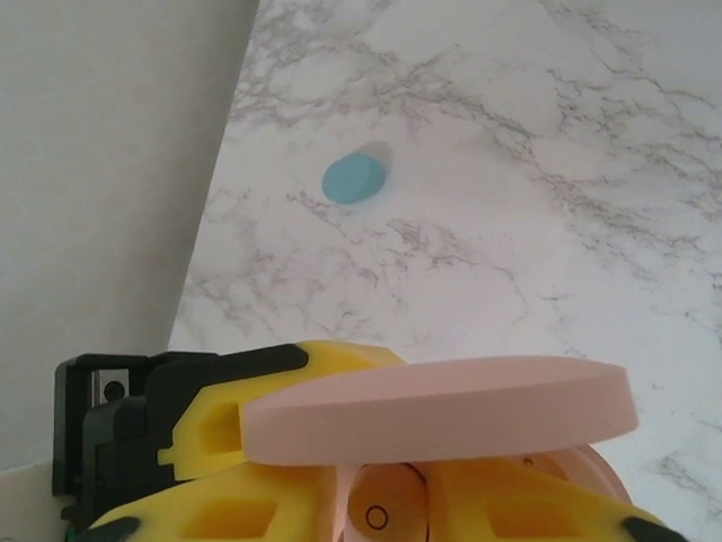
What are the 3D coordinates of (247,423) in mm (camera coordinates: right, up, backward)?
(-17, -23, -77)

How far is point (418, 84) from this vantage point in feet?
1.560

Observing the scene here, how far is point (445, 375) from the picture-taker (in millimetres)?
70

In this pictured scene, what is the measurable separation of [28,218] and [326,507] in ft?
1.971

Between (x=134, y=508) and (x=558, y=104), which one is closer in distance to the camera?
(x=134, y=508)

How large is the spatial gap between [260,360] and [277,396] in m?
0.040

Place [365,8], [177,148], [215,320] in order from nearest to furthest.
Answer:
[365,8] < [215,320] < [177,148]

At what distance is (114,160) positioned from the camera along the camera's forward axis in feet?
2.026

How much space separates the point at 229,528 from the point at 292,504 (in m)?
0.012

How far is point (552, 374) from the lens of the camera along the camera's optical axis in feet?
0.212

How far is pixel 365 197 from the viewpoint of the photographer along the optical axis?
490 mm

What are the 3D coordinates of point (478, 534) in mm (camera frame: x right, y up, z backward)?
(14, -31, -60)

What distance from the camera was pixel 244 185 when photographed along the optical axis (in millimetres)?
609

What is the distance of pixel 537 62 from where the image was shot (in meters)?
0.405

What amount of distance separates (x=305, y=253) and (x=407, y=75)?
20.4 cm

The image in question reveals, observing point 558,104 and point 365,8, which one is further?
point 365,8

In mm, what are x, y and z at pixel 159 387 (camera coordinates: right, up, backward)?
(-47, -27, -122)

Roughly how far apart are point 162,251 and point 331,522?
0.660m

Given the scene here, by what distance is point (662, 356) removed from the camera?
32.8 cm

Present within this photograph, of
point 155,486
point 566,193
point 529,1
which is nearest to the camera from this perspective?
point 155,486

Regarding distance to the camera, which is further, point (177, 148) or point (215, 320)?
point (177, 148)

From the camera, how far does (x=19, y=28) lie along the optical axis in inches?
20.31

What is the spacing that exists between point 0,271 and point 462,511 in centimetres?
62.9
